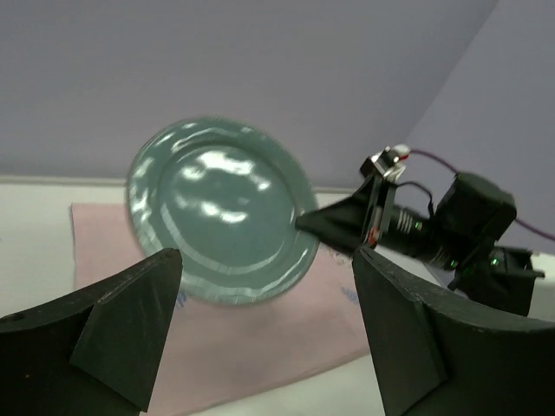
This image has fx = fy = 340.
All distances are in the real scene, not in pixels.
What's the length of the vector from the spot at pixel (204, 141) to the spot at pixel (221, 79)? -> 0.357 m
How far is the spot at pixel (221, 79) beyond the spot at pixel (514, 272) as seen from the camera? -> 0.303 m
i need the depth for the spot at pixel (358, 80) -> 0.806 m
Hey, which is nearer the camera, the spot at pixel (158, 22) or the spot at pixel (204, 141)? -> The spot at pixel (204, 141)
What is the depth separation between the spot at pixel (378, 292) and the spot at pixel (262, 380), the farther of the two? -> 0.397 m
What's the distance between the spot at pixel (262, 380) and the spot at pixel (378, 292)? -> 0.461 m
